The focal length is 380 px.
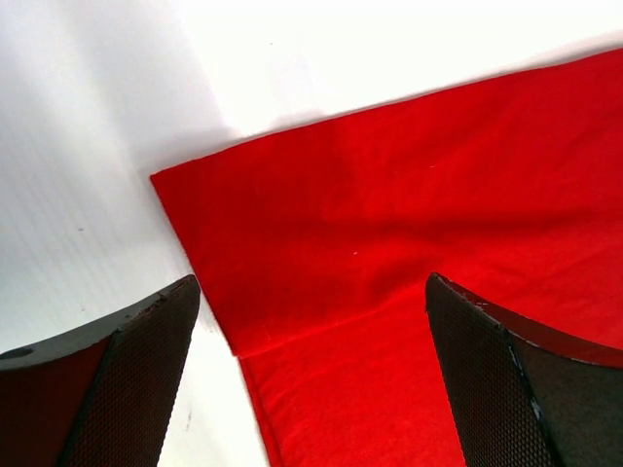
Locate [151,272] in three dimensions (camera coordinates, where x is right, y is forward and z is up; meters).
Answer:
(-0.075, 0.173, -0.017)

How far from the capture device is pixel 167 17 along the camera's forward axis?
141 millimetres

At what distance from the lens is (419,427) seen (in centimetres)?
26.4

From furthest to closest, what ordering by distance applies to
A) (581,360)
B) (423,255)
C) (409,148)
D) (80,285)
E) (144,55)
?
(423,255), (409,148), (80,285), (144,55), (581,360)

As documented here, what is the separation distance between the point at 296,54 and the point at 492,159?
11.8 cm

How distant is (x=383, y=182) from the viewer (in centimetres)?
19.0

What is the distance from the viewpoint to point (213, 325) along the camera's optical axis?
0.627ft

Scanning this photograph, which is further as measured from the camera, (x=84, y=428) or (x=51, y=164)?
(x=51, y=164)

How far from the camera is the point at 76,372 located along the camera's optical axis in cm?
7.4

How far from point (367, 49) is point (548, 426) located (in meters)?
0.15

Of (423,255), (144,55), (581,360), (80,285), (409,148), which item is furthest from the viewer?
(423,255)

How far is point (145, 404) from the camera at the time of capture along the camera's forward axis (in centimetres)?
10.4

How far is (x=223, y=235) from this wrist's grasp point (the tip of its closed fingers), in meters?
0.05

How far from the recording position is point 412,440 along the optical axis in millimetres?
267

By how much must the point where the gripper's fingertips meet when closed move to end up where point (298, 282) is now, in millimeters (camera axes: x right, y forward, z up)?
(-6, 43, -6)

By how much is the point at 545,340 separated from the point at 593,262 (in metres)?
0.22

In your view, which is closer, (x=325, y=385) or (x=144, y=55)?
(x=144, y=55)

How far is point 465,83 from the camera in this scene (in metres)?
0.18

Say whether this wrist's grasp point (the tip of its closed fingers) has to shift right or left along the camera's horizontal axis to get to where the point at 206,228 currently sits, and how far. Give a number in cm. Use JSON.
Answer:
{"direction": "left", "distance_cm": 4.7}

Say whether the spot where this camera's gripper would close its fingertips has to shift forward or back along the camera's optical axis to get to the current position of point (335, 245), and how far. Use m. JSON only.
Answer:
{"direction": "forward", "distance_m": 0.043}

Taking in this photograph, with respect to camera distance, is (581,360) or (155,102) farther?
(155,102)

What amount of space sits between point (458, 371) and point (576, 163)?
0.17 metres

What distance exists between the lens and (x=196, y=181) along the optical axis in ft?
0.54

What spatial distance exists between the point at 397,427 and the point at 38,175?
0.25m

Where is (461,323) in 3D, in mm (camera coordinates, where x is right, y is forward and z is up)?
(44, 113, -26)

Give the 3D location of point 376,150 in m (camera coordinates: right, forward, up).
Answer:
(0.030, 0.183, 0.042)

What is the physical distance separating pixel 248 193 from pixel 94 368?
0.10 metres
